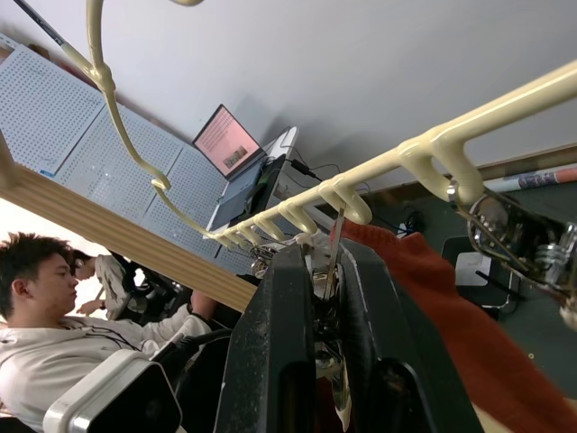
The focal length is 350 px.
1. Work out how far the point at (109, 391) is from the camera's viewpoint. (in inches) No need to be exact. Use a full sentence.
Measured from the camera, the point at (109, 391) is 6in away.
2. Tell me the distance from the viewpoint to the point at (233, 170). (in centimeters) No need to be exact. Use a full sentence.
The camera is separated from the point at (233, 170) by 150cm.
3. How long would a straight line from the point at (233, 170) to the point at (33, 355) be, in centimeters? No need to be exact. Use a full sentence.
The straight-line distance between the point at (233, 170) and the point at (33, 355) is 92cm.
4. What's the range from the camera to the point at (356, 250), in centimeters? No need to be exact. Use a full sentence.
Relative to the camera, the point at (356, 250) sits at a depth of 8cm.
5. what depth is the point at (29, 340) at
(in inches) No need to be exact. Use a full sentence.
The camera sees the point at (29, 340) at a depth of 35in.
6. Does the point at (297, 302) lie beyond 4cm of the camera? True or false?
True.
